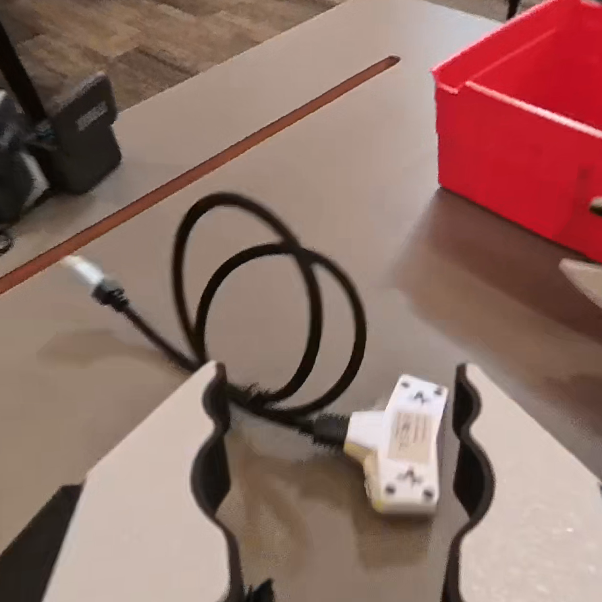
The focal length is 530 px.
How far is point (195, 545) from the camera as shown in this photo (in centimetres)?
7.5

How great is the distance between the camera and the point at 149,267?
491 millimetres

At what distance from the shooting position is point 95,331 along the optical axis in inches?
17.34

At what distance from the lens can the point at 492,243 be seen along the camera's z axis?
468 mm

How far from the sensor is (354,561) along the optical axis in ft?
0.920

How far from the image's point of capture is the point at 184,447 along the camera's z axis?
98 mm

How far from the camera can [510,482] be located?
0.085 meters

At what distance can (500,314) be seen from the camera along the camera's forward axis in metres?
0.408
